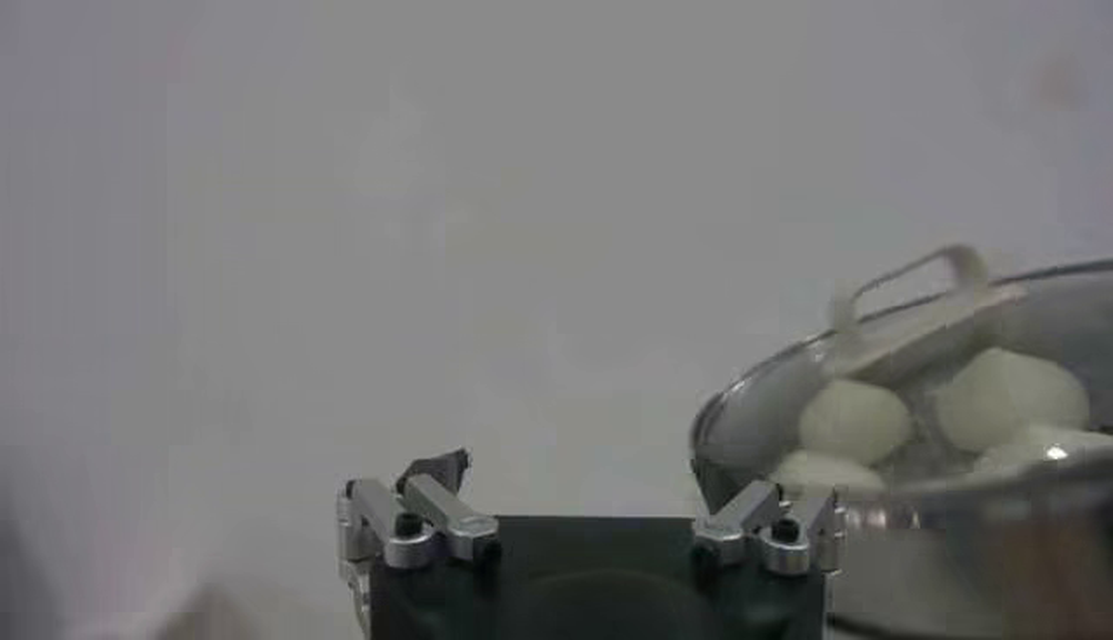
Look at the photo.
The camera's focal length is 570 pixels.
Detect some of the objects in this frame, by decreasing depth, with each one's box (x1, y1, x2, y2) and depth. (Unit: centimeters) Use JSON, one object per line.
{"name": "white steamed bun", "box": [798, 379, 913, 464], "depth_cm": 40.2}
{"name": "white steamed bun", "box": [936, 348, 1089, 452], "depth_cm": 39.5}

